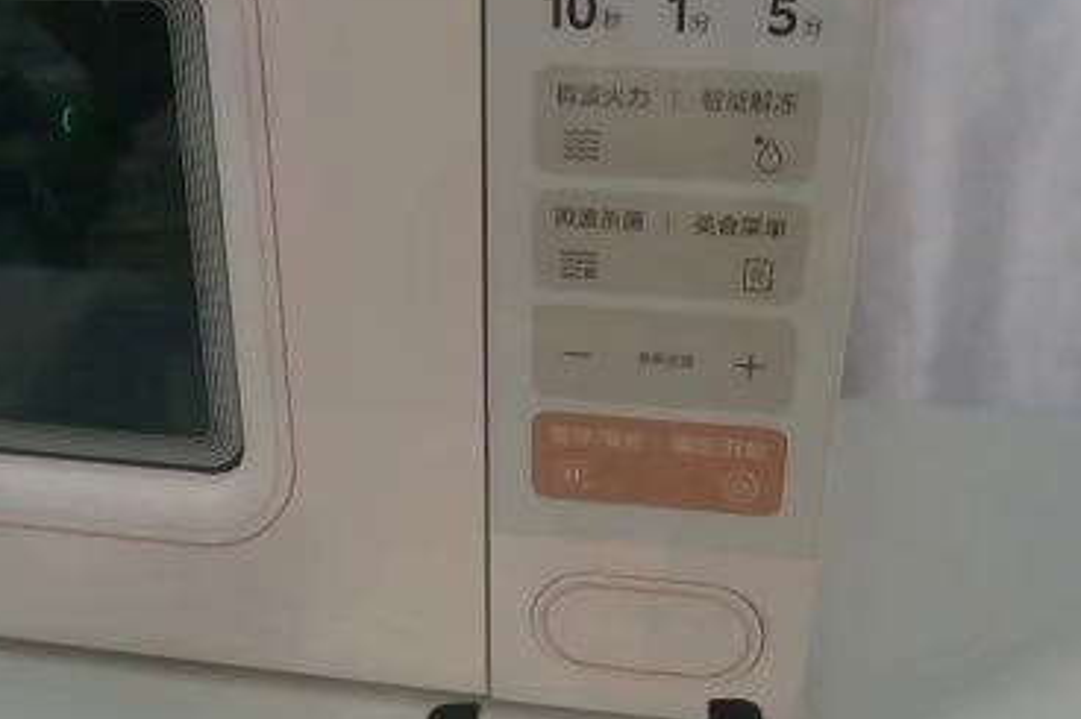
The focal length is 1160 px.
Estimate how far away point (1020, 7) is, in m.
0.51
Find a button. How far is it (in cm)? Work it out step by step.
Pixel: (647, 629)
Edge pixels: (532, 617), (763, 638)
Apparent size = √((763 − 532)² + (638 − 617)²) = 232 px
True size ≈ 5.8 cm
Distance = focal length × true size / apparent size = 1160 × 5.8 / 232 = 29.0 cm
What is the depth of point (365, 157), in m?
0.25
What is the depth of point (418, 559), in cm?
29.2
